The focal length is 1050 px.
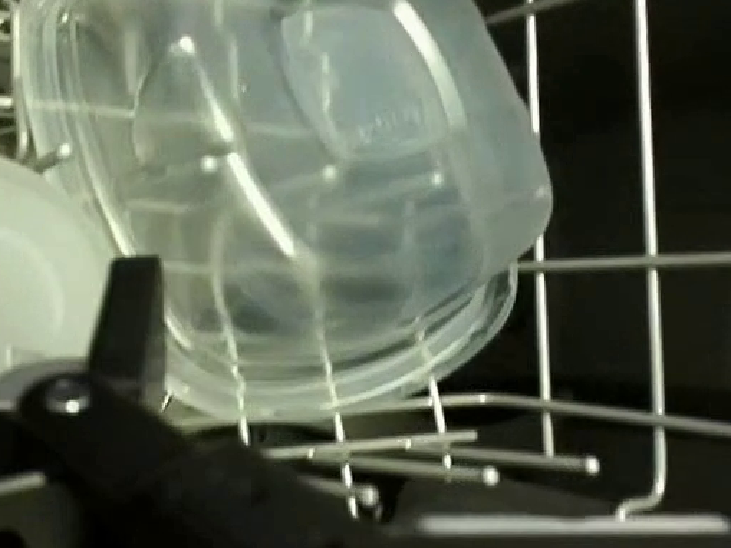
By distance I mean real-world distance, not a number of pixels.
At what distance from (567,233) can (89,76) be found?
0.645 ft

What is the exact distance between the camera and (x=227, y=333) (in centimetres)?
30.5

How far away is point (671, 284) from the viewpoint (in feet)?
1.255

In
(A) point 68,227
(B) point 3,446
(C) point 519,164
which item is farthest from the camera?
(C) point 519,164

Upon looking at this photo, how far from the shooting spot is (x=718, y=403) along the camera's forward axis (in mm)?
371

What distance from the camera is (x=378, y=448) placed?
1.272 ft

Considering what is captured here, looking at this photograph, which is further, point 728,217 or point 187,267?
point 728,217

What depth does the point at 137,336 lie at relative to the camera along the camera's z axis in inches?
5.14

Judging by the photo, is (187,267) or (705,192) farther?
(705,192)

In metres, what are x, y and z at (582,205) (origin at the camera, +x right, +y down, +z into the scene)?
(0.080, -0.026, 0.405)

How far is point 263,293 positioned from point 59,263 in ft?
0.234

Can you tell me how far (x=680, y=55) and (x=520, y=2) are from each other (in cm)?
7.2

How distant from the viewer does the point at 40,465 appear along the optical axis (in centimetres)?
10.8

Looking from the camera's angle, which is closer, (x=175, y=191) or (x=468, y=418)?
(x=175, y=191)

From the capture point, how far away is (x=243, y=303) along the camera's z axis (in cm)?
30.1

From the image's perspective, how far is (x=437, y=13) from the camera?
0.356 meters

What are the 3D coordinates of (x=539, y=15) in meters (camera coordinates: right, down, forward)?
(0.067, -0.102, 0.416)

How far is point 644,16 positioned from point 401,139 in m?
0.118

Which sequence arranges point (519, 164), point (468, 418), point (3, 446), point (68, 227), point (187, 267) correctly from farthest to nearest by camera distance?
point (468, 418), point (519, 164), point (187, 267), point (68, 227), point (3, 446)

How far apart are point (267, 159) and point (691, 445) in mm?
182

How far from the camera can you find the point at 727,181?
14.37 inches

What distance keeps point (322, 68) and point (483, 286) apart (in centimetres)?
9.2

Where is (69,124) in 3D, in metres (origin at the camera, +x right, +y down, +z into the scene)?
(-0.087, -0.044, 0.301)
